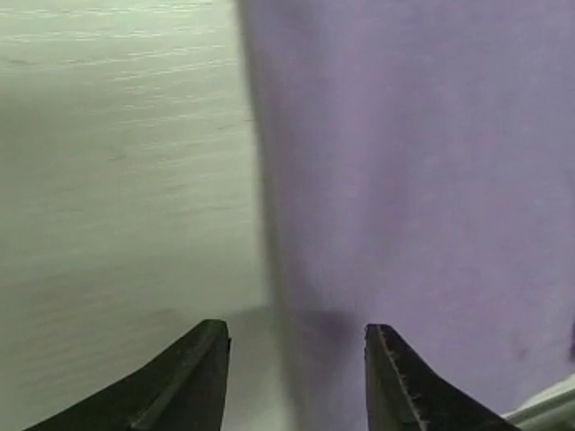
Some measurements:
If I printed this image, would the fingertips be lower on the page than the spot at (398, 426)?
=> No.
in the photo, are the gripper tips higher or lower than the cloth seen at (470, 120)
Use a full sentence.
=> In the photo, the gripper tips appear lower than the cloth seen at (470, 120).
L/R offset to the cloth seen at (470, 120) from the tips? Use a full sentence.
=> The lateral shift required before the jaws line up with the cloth seen at (470, 120) is 48 mm to the right.
